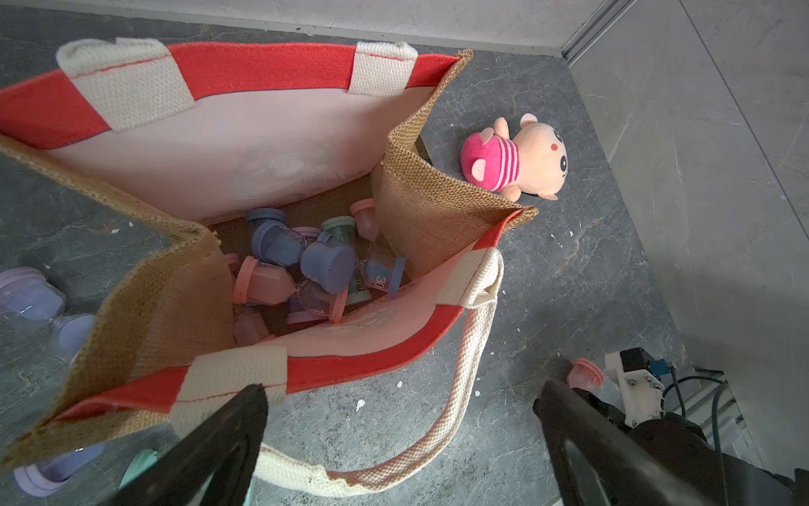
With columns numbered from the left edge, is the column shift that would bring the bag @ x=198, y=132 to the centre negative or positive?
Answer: Positive.
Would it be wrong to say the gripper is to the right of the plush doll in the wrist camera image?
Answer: Yes.
